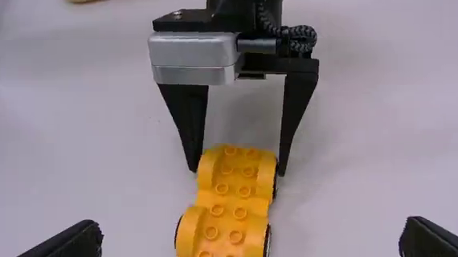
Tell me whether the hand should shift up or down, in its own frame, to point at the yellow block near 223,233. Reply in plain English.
For pointing at the yellow block near 223,233, the required vertical shift in the gripper frame is down.

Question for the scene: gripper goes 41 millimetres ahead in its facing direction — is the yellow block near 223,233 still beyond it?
Yep

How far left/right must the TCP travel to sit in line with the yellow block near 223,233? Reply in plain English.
The horizontal offset in the image from the tool tip to the yellow block near 223,233 is 18 millimetres to the left.

